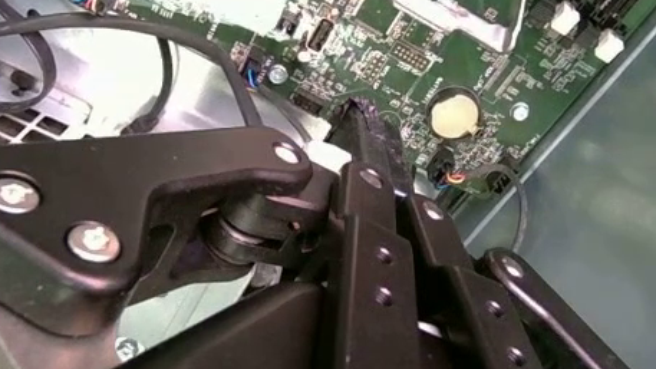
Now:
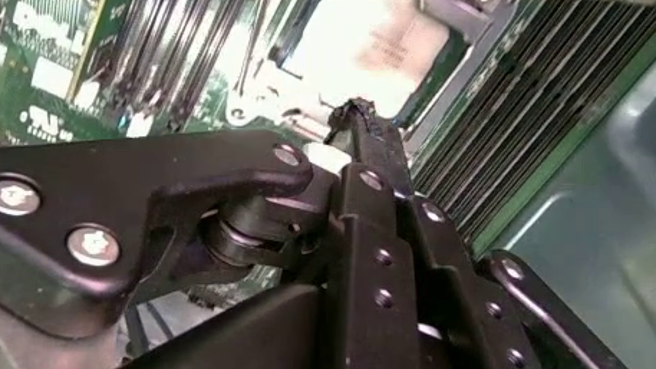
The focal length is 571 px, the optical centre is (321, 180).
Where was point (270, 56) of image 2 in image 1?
out of view
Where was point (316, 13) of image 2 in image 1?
out of view
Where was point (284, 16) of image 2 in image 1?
out of view
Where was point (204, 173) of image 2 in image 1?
on the gripper
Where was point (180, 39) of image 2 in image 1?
out of view
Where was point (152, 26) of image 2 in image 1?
out of view
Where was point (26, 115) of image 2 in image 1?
out of view
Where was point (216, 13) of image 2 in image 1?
out of view
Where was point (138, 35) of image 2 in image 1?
out of view
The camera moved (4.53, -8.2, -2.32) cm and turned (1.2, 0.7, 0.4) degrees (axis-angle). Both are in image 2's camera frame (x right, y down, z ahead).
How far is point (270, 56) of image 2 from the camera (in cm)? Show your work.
Same point in image 1: out of view, so can't triangulate
Depth by eye ≈ 19.8 cm
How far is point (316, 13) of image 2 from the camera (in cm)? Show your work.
Same point in image 1: out of view, so can't triangulate
Depth by eye ≈ 18.8 cm
